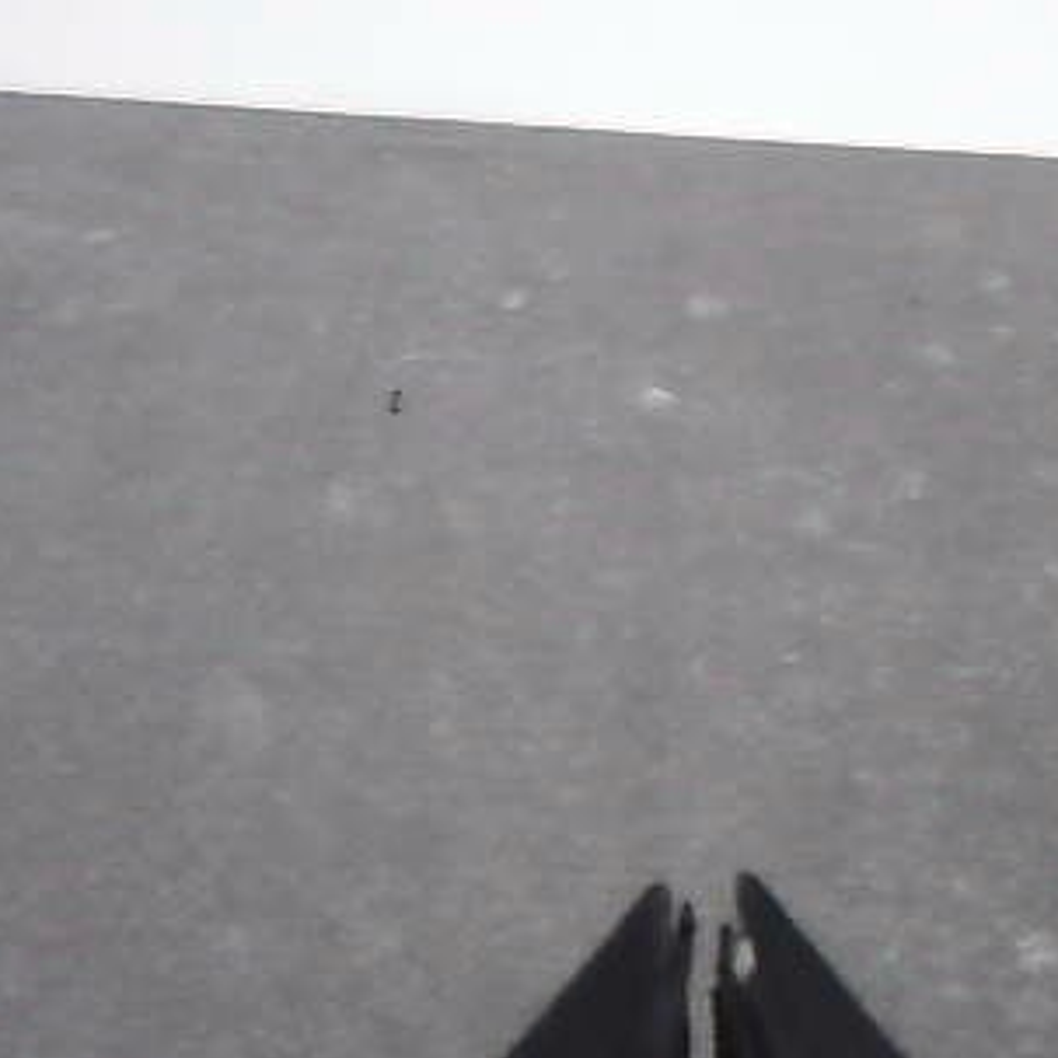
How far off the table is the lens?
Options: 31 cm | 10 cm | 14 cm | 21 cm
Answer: 21 cm
